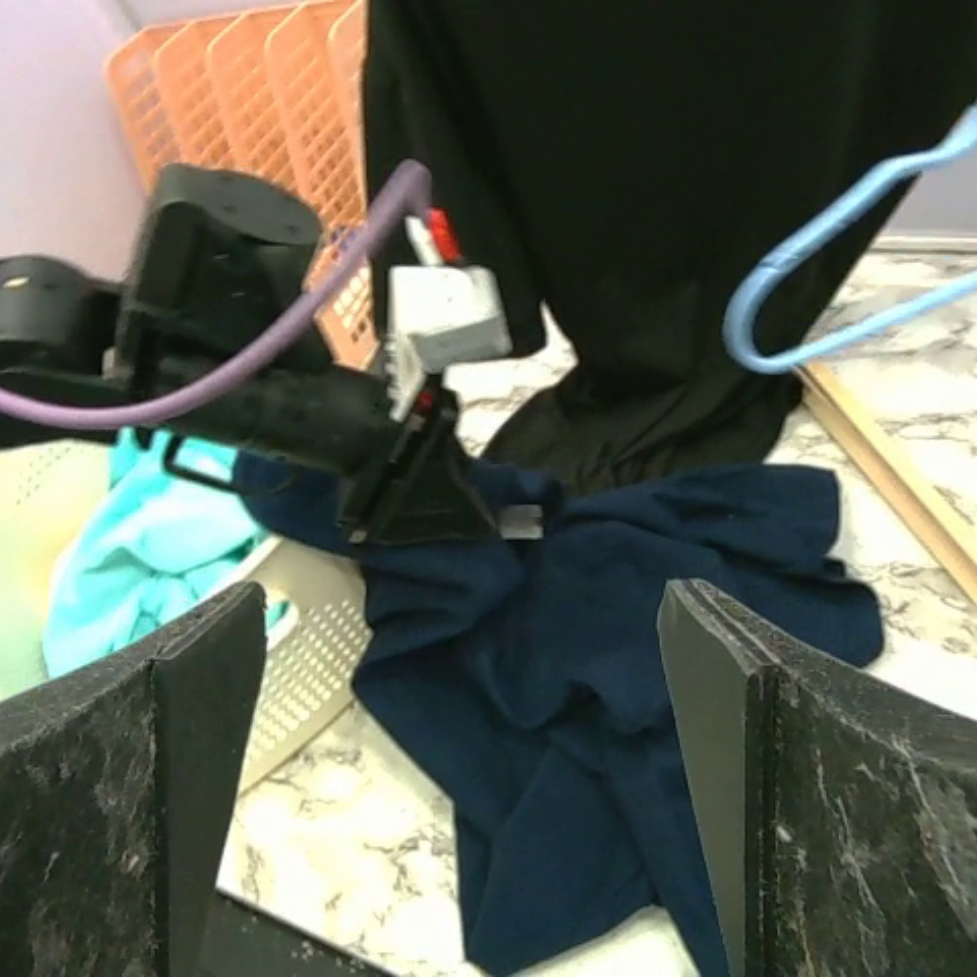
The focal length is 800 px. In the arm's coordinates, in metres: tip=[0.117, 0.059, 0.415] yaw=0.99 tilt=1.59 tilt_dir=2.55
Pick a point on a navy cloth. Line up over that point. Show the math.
Navy cloth: pixel (511, 672)
Where the gripper would land: (684, 974)
Gap right in the image ~ -0.078 m
Gap up in the image ~ 0.169 m
Image right, in the arm's axes = (cos(yaw), sin(yaw)) = (cos(0.99), sin(0.99)) = (0.549, 0.836)
Image up, in the arm's axes = (-sin(yaw), cos(yaw)) = (-0.836, 0.549)
Move = gap right * image right + gap up * image up = -0.078 * (0.549, 0.836) + 0.169 * (-0.836, 0.549) = (-0.184, 0.028) m
Target = tip + move = (0.117, 0.059) + (-0.184, 0.028) = (-0.067, 0.087) m
Distance to move = sqrt((-0.184)**2 + 0.028**2) = 0.186 m
Already lined up (within 0.02 m)? 0.186 >= 0.02, so no
